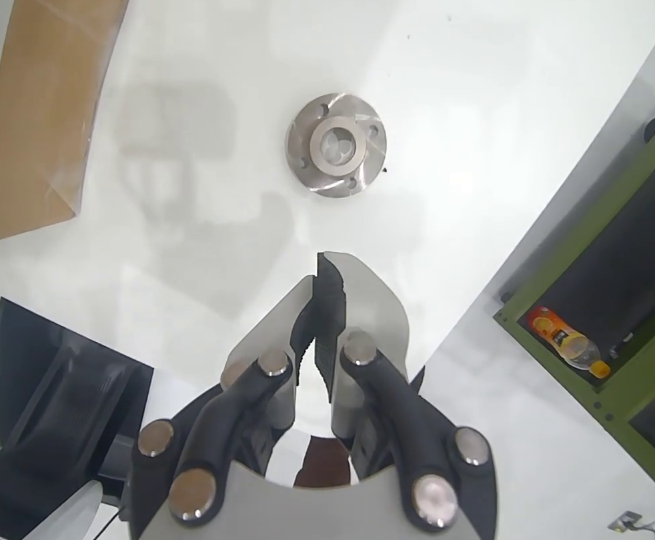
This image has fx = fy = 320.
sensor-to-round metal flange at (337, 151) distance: 19.0 cm
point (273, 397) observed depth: 8.1 cm
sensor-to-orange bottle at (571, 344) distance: 65.8 cm
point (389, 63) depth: 17.4 cm
